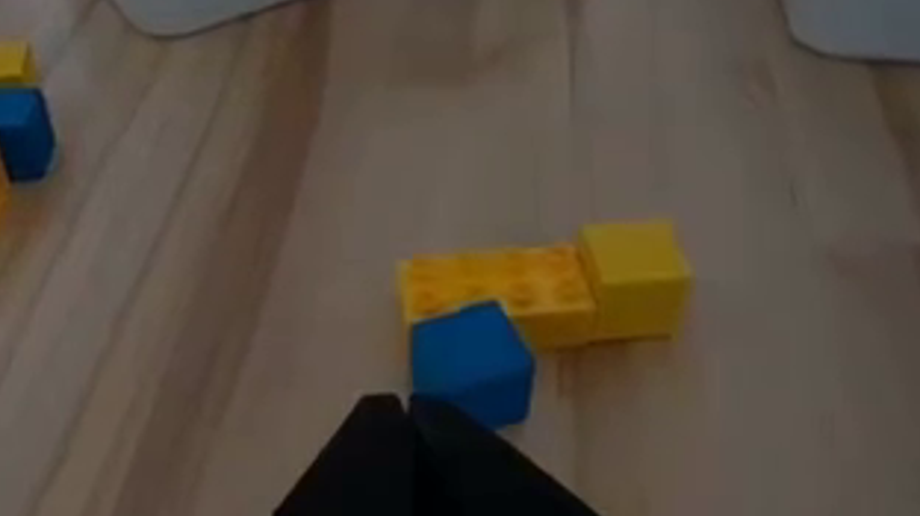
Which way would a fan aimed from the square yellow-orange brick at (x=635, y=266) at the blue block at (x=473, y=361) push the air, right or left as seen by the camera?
Left.

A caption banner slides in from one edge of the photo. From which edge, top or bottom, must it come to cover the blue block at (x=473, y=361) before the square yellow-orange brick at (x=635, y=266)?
Bottom.

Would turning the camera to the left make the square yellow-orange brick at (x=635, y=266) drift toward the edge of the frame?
Yes.

